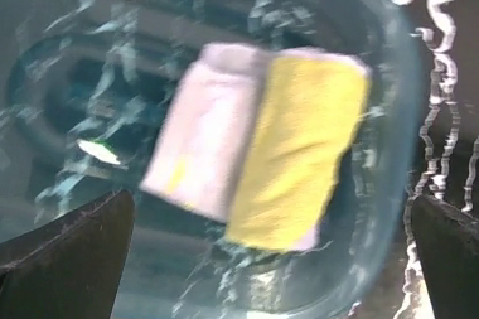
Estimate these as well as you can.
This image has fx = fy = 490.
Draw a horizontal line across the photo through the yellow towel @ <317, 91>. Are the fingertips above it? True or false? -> false
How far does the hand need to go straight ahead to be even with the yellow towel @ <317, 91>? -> 15.6 centimeters
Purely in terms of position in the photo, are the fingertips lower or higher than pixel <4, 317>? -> higher
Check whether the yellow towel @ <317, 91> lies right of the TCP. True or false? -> true
